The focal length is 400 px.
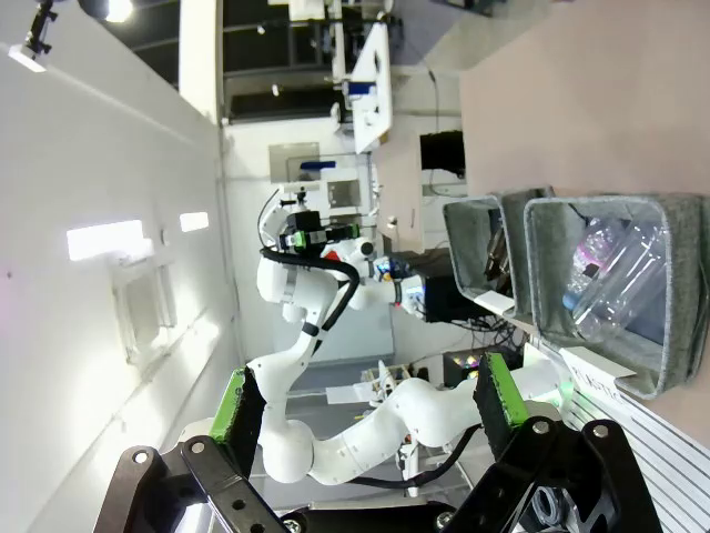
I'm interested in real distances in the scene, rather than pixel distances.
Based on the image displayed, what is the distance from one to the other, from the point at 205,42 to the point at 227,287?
129.69 inches

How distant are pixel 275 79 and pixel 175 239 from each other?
9.516 ft

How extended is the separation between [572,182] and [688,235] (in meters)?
0.306

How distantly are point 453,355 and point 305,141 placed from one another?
4.156m

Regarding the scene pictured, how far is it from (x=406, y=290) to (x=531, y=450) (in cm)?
194.6

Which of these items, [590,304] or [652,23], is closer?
[652,23]

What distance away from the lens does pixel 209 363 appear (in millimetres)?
4114

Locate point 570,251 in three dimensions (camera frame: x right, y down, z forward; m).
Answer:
(0.342, -0.036, 0.581)

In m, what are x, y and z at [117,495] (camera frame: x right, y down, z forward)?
(-0.067, 0.062, 0.087)

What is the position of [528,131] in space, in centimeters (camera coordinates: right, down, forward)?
(33.2, -27.3, 69.5)

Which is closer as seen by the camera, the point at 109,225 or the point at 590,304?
the point at 590,304

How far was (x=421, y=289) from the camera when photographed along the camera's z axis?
1886 mm

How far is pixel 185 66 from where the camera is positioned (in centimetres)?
438.9

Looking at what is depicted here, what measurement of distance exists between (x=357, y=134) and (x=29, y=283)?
2.146 meters

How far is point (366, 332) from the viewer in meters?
5.355

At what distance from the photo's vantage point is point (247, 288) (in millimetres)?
5746

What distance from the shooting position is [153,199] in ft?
10.157

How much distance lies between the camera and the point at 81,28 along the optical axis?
175.1 centimetres

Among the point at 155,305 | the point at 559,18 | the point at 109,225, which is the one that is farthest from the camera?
the point at 155,305

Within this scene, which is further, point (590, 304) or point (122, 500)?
point (590, 304)

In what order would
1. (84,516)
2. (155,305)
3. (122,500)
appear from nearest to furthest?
(122,500)
(84,516)
(155,305)

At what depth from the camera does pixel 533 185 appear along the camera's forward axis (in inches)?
28.16

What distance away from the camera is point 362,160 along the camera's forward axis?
5.702m
